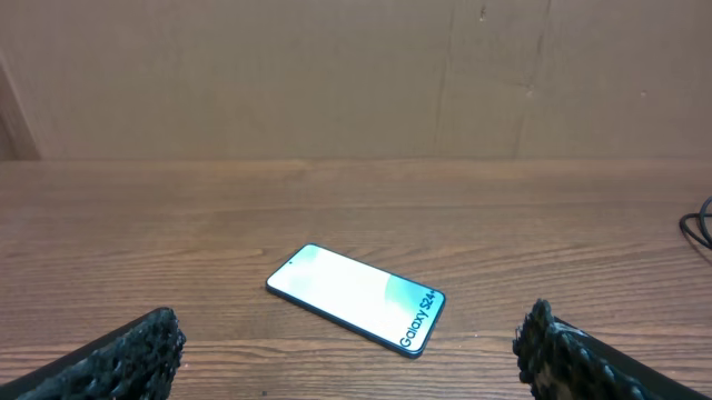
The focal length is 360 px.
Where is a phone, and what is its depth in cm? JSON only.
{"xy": [376, 303], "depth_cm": 32.1}
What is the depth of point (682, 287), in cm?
35.5
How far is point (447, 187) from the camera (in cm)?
53.5
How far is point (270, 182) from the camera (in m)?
0.54
